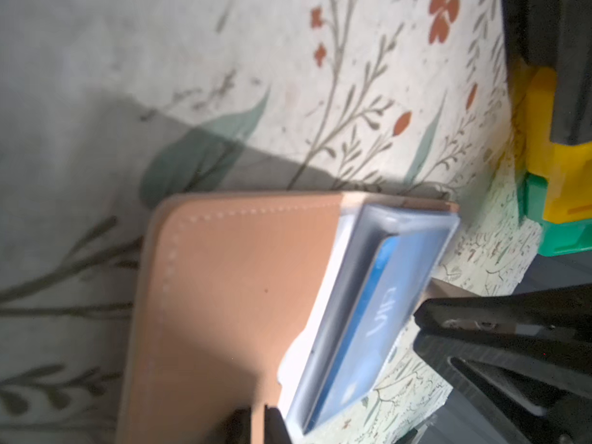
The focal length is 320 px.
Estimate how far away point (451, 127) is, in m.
0.127
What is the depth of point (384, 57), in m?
0.083
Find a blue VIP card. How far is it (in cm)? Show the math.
Location: (407, 255)
Edge pixels: (328, 418), (418, 230)
Span in pixels = √((418 - 328)² + (418 - 230)²) = 208 px
Physical span ≈ 8.2 cm
Depth = focal length × physical span / span in pixels = 320 × 8.2 / 208 = 12.6 cm
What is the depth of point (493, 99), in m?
0.143
